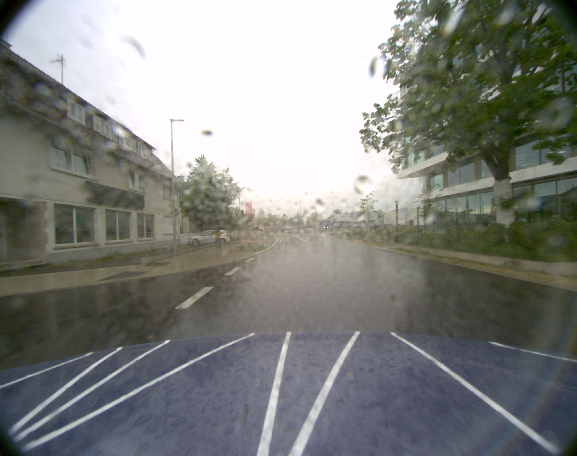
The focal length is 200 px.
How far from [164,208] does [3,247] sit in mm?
10128

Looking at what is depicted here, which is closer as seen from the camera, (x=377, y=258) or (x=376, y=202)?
(x=377, y=258)

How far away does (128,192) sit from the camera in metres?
13.8

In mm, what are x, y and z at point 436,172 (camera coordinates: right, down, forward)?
(23067, -8986, 31732)

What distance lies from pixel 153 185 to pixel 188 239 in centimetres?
804

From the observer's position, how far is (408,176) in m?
33.3

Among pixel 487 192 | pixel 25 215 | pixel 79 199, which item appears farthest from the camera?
pixel 487 192

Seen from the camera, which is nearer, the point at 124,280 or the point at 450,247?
the point at 124,280

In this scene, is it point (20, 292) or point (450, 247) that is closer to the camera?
point (20, 292)

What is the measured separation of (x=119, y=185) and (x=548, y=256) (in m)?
20.6

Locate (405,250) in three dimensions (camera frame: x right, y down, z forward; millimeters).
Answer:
(6893, 1180, 12018)

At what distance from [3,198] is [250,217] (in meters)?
33.7

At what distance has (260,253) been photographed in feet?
47.6

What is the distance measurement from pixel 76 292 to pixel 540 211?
231ft

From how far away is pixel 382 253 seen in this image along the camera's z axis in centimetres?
1233

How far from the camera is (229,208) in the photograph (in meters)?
28.1

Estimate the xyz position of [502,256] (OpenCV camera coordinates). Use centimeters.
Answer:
(746, 92, 711)

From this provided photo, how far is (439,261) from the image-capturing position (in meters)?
9.04

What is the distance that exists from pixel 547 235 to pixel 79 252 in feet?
64.9

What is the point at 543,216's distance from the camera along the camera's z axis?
1654 inches

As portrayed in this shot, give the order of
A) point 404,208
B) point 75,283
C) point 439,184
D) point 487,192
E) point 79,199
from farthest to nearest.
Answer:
point 404,208
point 487,192
point 439,184
point 79,199
point 75,283

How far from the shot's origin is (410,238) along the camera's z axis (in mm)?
15451

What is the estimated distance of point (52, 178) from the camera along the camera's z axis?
360 inches
